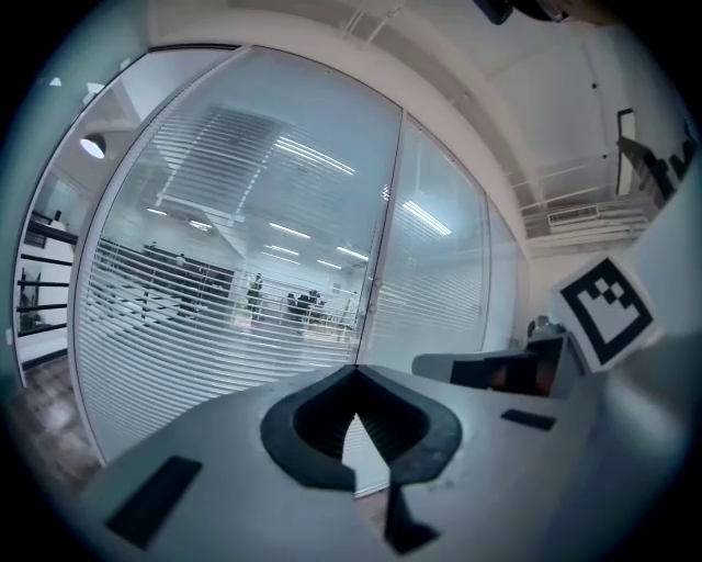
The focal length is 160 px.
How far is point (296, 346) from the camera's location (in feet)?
1.633

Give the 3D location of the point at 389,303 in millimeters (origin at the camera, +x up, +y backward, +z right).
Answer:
(-86, -655, 151)

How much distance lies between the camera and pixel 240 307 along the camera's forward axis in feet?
1.412

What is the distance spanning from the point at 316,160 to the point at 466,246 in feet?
3.376

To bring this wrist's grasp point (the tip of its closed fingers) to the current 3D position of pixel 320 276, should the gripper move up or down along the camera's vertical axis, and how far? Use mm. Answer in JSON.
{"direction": "up", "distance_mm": 74}

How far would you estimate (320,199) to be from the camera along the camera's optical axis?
0.554 m

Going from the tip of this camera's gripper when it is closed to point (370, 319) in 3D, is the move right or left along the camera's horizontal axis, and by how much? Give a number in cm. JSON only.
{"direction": "right", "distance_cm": 5.8}

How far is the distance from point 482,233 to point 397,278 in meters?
1.051

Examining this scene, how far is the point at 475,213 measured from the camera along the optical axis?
1.095m

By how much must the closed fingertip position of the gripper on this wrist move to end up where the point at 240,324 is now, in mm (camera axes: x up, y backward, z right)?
(-71, -318, -338)

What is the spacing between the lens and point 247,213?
44.4cm

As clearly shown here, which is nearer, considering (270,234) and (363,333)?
(270,234)

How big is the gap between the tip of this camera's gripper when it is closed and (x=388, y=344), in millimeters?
589

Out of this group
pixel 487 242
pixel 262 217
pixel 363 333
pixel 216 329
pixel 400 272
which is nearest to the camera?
pixel 216 329

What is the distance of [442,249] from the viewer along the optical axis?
2.748 feet

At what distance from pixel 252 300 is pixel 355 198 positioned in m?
0.525

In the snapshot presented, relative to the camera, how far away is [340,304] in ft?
1.875

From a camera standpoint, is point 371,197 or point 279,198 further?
point 371,197

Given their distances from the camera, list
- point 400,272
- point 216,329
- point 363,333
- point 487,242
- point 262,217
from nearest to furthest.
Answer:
point 216,329, point 262,217, point 363,333, point 400,272, point 487,242

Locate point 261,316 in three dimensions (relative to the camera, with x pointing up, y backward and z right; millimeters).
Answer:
(-104, -457, -274)

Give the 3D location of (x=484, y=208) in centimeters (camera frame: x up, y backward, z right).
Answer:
(68.7, -121.5, 121.6)

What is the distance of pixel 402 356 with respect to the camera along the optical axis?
2.217 ft

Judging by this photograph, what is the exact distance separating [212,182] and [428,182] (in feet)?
3.369

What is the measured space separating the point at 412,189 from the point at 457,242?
0.447 meters

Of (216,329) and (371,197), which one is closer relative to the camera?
(216,329)

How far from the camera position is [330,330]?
1.807 feet

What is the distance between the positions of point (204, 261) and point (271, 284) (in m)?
0.215
